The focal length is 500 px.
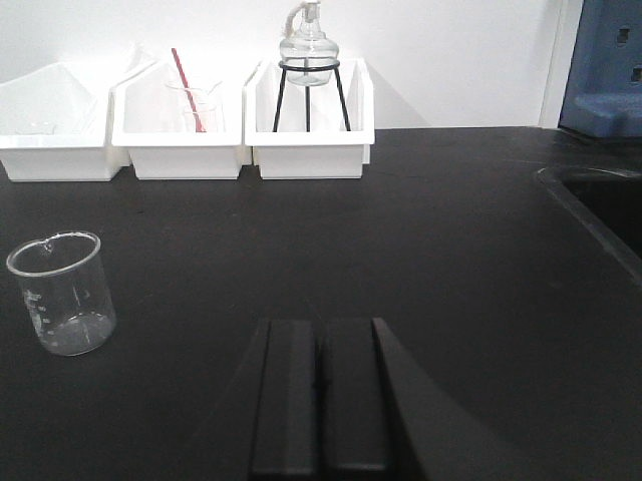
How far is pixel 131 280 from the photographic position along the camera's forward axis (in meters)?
0.43

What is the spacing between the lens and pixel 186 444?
28.6cm

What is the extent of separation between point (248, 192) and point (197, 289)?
0.633 ft

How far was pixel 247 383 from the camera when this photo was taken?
8.9 centimetres

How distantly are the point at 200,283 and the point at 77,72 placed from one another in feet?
1.66

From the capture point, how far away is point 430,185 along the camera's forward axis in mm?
603

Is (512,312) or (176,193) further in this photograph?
(176,193)

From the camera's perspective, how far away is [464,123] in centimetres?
80.7

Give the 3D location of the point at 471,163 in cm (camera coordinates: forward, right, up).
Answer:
(66.3, 20.3, 8.0)

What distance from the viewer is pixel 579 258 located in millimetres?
454

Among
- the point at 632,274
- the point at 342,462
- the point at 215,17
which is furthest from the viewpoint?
the point at 215,17

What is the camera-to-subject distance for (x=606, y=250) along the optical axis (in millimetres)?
465

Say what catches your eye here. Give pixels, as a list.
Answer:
- beaker (60, 293)

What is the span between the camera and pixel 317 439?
0.08 meters

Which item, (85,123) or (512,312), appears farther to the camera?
(85,123)

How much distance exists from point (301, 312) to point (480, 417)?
15.1 cm

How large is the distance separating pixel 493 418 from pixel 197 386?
0.610 ft

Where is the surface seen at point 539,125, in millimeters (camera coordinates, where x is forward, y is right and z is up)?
(803, 353, 158)
